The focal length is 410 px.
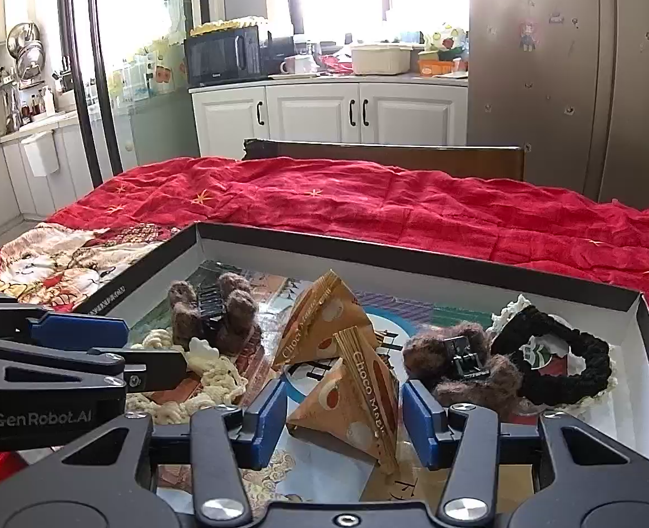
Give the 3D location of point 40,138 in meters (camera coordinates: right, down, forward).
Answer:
(-1.892, -0.856, 2.191)

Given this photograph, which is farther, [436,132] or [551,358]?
[436,132]

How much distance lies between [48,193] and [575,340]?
10.692ft

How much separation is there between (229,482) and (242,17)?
243.3 centimetres

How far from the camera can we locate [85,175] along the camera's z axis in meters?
2.243

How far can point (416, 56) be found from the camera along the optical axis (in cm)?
165.2

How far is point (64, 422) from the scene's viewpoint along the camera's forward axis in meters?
0.100

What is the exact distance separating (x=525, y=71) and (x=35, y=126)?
309.4 cm

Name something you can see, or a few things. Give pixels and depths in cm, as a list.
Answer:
- black scrunchie (570,361): 19.4 cm
- box (416,263): 25.0 cm

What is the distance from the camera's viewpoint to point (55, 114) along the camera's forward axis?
2669 millimetres

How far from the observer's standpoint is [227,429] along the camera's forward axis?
0.296 feet

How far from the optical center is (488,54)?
1031mm

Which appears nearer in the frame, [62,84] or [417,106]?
[417,106]

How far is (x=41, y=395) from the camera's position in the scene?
0.304 ft

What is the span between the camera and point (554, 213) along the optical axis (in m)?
0.363

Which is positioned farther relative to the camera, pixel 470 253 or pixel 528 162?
pixel 528 162

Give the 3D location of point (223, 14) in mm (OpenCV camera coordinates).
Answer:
(-589, -1426, 2008)

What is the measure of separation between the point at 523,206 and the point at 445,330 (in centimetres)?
25.3
